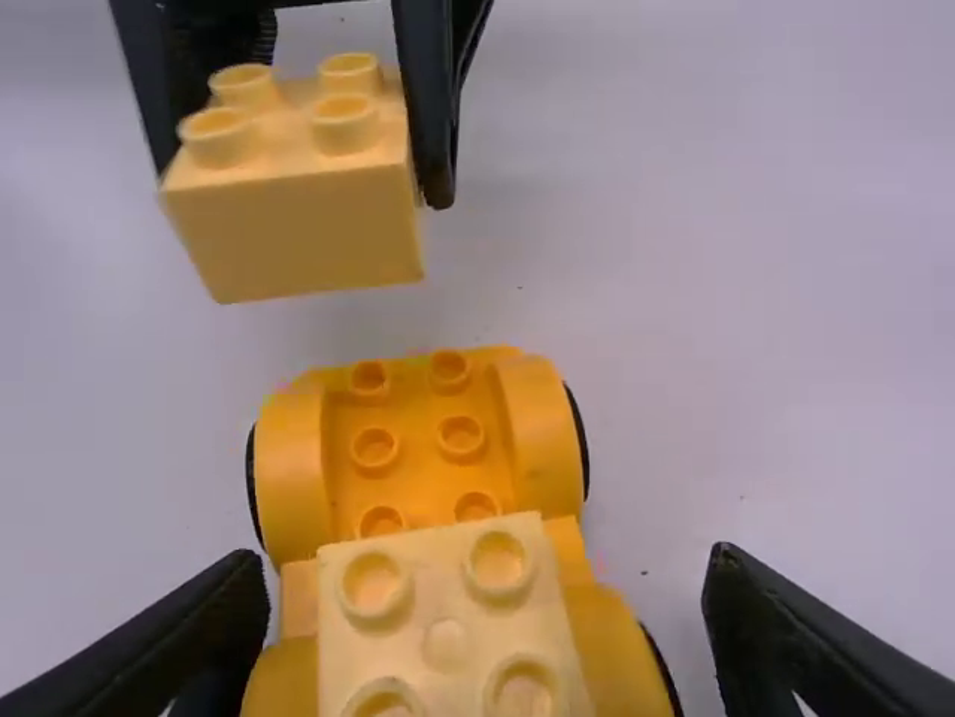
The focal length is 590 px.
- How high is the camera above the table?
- 4.7 inches
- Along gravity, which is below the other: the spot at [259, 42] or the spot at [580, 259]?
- The spot at [580, 259]
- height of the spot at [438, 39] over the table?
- 3.3 inches
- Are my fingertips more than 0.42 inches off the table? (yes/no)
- Yes
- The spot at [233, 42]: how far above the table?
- 2.7 inches
